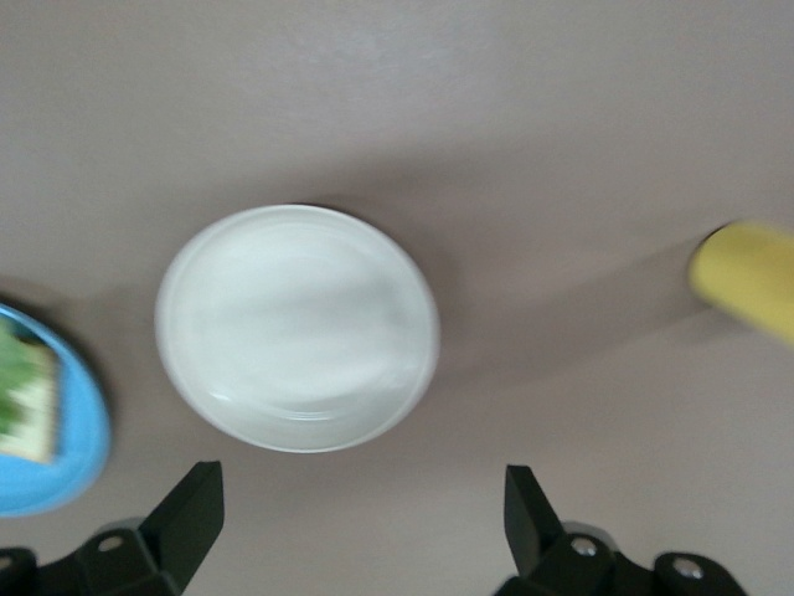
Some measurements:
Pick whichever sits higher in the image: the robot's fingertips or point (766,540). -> the robot's fingertips
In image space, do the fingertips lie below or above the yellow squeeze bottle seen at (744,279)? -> below
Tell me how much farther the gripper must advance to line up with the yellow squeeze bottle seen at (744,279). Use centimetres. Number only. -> 15.5
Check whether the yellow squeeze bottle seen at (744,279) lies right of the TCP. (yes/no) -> yes
